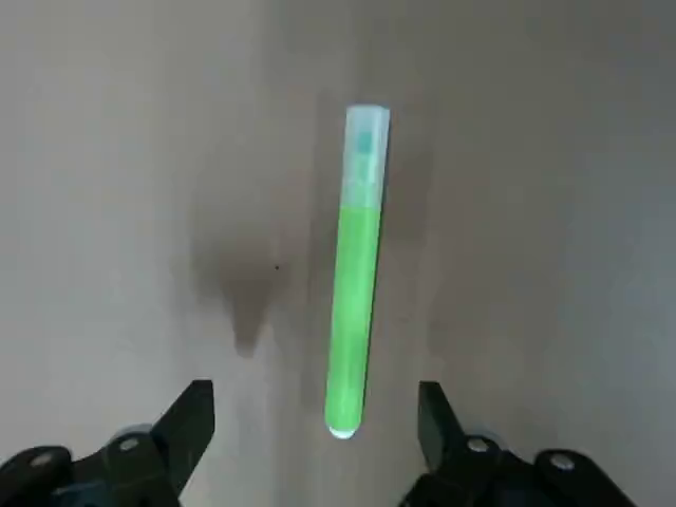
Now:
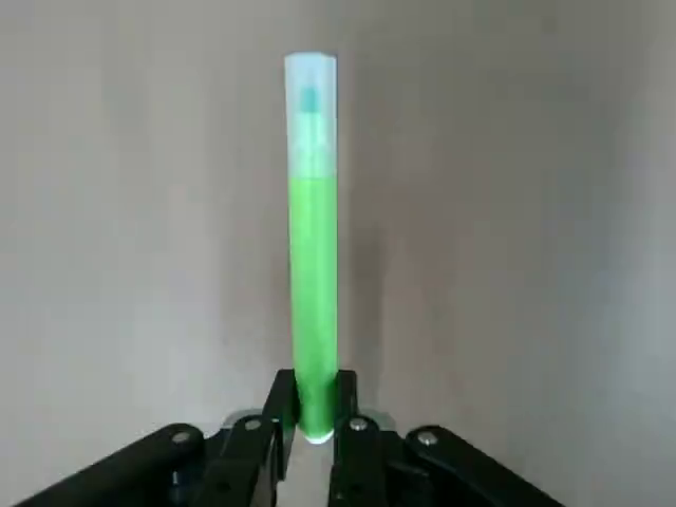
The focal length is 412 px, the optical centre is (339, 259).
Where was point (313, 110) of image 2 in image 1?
moved
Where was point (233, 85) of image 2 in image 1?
out of view
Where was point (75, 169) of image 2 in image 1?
out of view
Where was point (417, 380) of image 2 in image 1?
[555, 331]
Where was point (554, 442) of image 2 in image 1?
out of view
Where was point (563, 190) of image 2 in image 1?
out of view
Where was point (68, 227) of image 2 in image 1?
[57, 67]
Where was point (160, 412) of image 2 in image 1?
[190, 350]
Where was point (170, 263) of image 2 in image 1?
[212, 134]
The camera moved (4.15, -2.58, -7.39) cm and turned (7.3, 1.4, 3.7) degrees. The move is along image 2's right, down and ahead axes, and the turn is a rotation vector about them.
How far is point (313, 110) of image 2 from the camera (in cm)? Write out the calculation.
In image 1: it moved, so can't triangulate
Depth by eye ≈ 11.8 cm
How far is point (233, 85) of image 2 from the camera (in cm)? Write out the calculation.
In image 1: out of view, so can't triangulate
Depth by eye ≈ 21.5 cm
